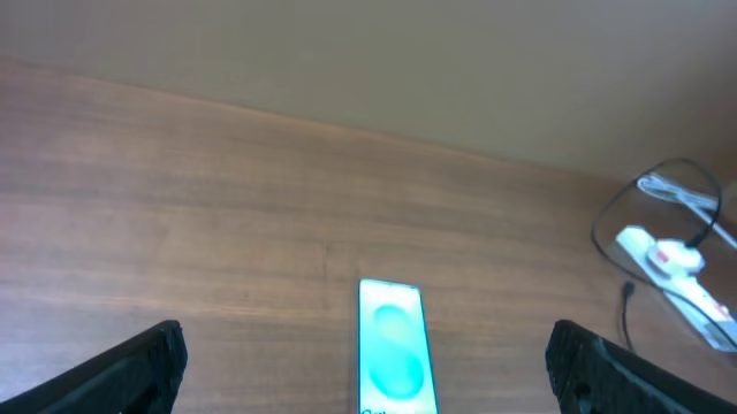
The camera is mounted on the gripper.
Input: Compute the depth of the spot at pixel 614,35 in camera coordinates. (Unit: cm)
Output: 59.5 cm
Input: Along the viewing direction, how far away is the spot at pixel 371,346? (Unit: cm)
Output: 33.9 cm
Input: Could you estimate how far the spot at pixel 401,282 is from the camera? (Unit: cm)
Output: 41.4 cm
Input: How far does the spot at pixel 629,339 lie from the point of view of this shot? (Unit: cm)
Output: 45.1 cm
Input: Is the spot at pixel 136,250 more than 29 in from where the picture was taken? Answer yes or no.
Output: No
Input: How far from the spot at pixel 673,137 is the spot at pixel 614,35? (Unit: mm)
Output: 314 mm
